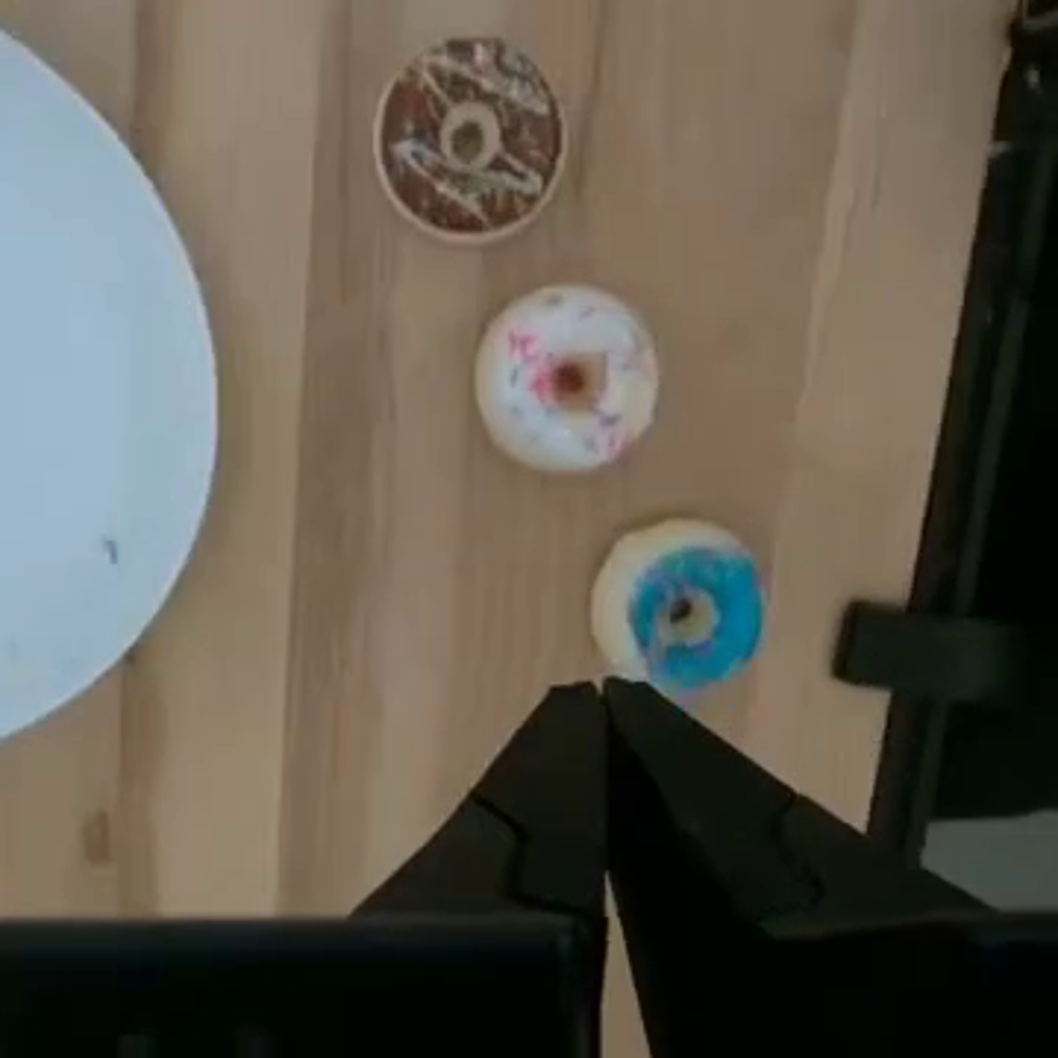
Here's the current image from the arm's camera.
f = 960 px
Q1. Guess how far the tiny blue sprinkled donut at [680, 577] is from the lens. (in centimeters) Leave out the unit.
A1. 25.9

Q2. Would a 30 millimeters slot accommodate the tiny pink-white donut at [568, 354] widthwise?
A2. nope

